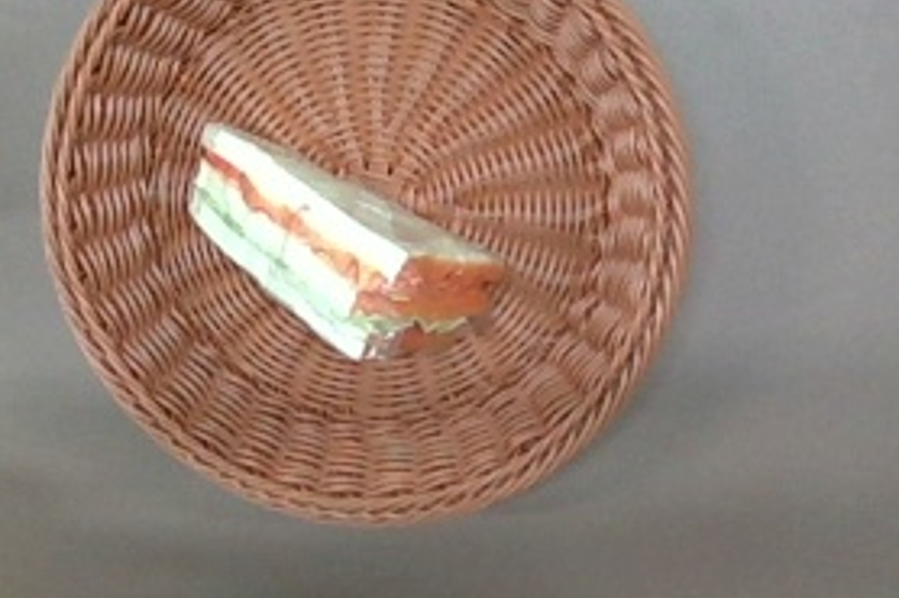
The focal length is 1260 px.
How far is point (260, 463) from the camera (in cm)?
60.2
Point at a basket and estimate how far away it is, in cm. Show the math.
Pixel: (376, 21)
Edge pixels: (43, 195), (687, 195)
Size in pixels = 687 − 43 = 644 px
True size ≈ 29.0 cm
Depth = focal length × true size / size in pixels = 1260 × 29.0 / 644 = 56.7 cm
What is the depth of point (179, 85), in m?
0.591
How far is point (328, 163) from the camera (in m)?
0.593
